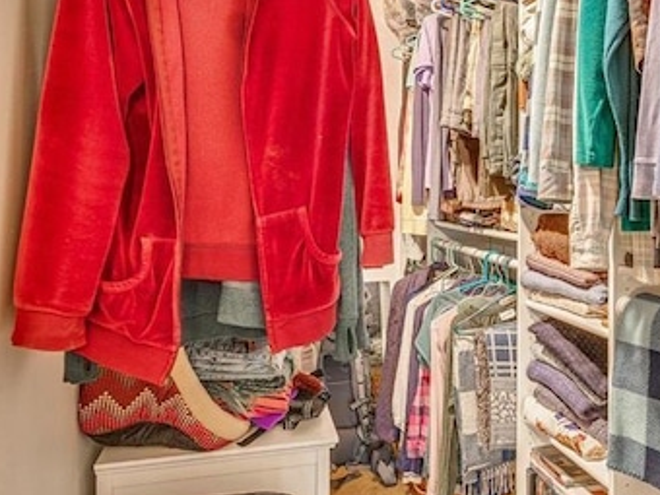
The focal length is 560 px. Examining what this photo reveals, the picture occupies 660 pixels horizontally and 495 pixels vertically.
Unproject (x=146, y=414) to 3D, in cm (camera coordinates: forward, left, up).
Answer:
(132, 39, -35)

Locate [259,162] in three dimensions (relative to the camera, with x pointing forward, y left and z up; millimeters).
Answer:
(828, 100, 127)

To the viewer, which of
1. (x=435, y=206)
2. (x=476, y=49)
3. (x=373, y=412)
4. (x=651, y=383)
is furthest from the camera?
(x=373, y=412)

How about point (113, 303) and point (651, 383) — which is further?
point (651, 383)

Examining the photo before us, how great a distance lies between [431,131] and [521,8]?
2.13 ft

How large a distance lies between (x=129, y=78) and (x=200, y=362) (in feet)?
2.28

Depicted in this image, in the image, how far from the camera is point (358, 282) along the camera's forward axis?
974mm

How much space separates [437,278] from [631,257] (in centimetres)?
113

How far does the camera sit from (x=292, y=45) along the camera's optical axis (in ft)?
2.69

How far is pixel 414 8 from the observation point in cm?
243

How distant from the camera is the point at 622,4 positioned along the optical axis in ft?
2.98

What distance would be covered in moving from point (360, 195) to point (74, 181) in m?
0.43

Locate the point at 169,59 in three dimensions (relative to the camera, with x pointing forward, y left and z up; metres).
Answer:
(0.81, 0.22, 0.27)

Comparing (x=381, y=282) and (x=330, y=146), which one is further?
(x=381, y=282)

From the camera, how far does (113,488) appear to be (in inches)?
51.1

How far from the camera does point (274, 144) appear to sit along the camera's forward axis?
83 cm

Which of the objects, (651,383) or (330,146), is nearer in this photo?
(330,146)

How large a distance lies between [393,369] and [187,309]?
4.64 feet

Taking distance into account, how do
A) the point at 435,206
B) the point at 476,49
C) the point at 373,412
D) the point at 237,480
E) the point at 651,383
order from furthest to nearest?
the point at 373,412 → the point at 435,206 → the point at 476,49 → the point at 237,480 → the point at 651,383

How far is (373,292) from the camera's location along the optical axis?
2780 millimetres

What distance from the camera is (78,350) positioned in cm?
85

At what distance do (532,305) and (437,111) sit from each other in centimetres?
81

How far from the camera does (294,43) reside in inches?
32.4
